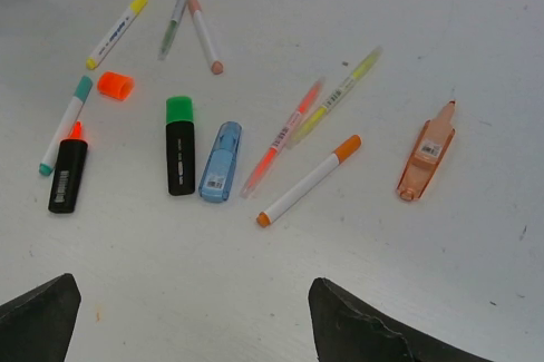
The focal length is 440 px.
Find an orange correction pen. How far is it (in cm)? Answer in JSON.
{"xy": [437, 133], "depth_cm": 38.0}
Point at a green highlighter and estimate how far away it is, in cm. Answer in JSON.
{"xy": [180, 107], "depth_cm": 42.1}
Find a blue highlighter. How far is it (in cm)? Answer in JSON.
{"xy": [216, 182], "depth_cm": 38.2}
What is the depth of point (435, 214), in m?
0.359
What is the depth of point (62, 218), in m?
0.402
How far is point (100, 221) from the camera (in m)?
0.396
